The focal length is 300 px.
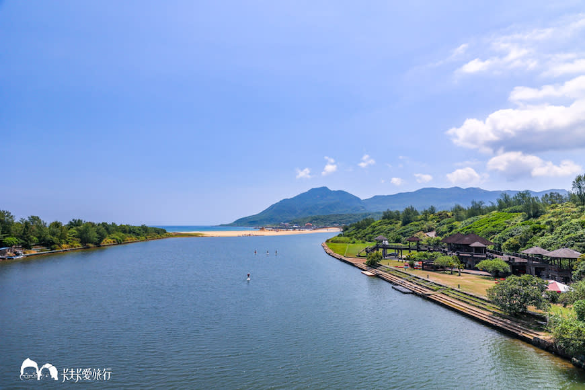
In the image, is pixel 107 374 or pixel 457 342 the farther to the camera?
pixel 457 342

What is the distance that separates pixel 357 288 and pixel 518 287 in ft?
74.8

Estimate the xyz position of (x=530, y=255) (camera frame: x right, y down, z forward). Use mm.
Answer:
(38591, 9852, 48094)

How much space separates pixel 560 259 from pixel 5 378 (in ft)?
198

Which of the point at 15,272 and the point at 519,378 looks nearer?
the point at 519,378

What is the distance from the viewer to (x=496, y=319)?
1148 inches

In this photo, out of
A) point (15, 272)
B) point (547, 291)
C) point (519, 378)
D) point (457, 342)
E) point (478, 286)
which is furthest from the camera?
point (15, 272)

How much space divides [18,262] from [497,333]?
9930 centimetres

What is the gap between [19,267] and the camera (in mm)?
65250

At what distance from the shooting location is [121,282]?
4994 cm

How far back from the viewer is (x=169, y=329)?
93.5ft

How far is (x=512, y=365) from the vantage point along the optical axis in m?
21.5

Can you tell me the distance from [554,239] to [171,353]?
59819 mm

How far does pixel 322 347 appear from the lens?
80.5 ft

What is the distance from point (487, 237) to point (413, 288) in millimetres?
43791

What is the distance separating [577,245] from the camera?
43.4 meters

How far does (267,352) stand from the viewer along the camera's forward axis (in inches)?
924

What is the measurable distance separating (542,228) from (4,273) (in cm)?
10622

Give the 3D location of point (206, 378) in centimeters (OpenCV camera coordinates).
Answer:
(-564, 1210, 1955)

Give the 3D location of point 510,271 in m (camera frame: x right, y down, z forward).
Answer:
(33.81, 11.93, 46.03)

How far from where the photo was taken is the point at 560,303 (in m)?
31.1

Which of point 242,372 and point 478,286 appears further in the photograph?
point 478,286

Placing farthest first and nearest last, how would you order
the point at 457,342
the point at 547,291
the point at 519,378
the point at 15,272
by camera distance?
the point at 15,272
the point at 547,291
the point at 457,342
the point at 519,378
